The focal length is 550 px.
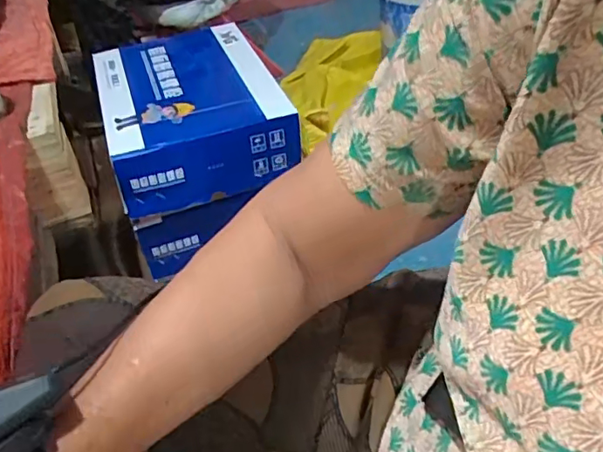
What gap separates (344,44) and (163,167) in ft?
3.833

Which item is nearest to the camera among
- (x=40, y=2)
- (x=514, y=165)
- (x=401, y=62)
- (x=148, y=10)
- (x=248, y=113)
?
(x=514, y=165)

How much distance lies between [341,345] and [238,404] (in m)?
0.093

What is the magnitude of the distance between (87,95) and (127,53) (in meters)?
0.705

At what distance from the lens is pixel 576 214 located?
0.800 ft

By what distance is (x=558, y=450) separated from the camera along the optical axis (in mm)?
247

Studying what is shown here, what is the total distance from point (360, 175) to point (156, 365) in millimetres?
163

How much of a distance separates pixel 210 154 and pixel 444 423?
582mm

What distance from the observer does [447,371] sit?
12.40 inches

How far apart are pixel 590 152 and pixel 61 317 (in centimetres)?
34.2

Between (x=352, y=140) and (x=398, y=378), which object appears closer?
(x=352, y=140)

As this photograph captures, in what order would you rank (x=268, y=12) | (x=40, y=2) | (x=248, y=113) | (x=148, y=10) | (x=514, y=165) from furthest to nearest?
(x=268, y=12)
(x=148, y=10)
(x=40, y=2)
(x=248, y=113)
(x=514, y=165)

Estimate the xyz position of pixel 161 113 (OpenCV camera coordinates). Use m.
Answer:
(-0.221, -0.177, 0.865)

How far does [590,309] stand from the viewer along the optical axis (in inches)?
9.40

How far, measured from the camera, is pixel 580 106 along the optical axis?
0.768 feet

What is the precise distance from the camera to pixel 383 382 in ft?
1.351

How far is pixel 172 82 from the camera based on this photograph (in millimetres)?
948

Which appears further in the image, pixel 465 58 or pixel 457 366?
pixel 457 366

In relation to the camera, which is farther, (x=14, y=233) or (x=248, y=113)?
(x=248, y=113)

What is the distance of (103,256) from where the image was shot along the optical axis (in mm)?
1267

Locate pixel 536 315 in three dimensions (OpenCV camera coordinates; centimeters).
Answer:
(10.5, 4.1, 25.6)

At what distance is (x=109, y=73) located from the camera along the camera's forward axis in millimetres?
1007

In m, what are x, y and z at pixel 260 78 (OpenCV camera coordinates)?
(-0.081, -0.283, 1.082)
